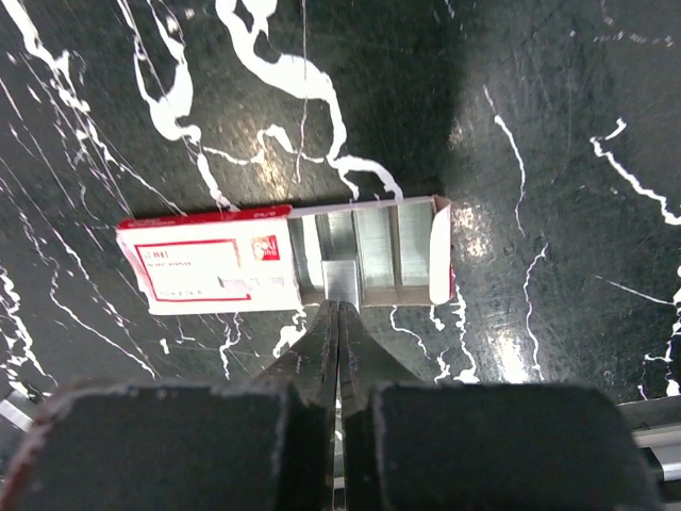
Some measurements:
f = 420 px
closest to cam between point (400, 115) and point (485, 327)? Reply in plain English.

Of point (400, 115) and point (485, 327), the camera is closer to point (400, 115).

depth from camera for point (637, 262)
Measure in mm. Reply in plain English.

The camera sees point (637, 262) at a depth of 150 mm.

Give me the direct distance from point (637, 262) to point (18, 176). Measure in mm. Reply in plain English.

The Euclidean distance from point (637, 262) to point (18, 176) measures 238 mm.

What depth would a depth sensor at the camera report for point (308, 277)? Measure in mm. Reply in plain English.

Along the camera's viewing axis, point (308, 277) is 157 mm out.

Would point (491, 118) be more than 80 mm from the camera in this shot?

yep

